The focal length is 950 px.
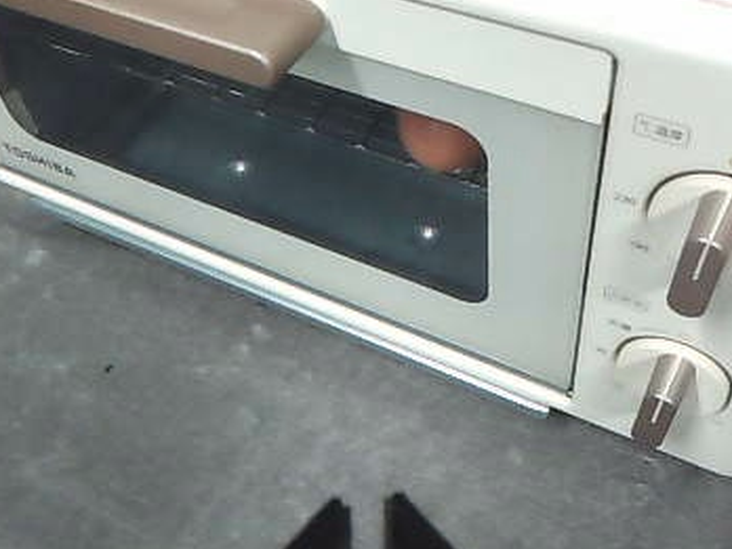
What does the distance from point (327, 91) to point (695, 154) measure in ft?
0.455

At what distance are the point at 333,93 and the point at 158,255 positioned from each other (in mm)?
164

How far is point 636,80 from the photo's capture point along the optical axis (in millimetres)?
223

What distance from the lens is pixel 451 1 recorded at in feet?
0.765

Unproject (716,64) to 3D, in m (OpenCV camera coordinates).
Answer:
(0.077, -0.046, 0.210)

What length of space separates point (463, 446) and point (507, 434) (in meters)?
0.019

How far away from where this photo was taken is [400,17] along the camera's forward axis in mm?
245

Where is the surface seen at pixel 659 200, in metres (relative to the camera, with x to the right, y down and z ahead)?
(0.076, -0.019, 0.247)

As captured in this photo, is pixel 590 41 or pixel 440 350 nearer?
pixel 590 41

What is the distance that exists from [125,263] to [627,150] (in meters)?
0.282

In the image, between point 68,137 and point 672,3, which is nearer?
point 672,3

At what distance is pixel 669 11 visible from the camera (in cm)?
21.9

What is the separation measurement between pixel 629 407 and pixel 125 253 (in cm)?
25.2

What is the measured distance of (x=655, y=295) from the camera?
27.7 centimetres

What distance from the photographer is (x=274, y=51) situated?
0.804ft

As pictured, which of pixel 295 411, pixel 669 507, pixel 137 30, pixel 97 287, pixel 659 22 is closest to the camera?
pixel 659 22

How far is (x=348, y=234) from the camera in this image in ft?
1.185

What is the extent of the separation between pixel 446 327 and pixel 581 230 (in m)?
0.095

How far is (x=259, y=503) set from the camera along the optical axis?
1.227 feet

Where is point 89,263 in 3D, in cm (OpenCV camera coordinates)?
(-13.3, -0.5, 45.7)

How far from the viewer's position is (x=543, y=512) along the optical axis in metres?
0.361

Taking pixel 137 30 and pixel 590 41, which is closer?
pixel 590 41

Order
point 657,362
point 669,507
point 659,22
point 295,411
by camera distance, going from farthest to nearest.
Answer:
1. point 295,411
2. point 669,507
3. point 657,362
4. point 659,22
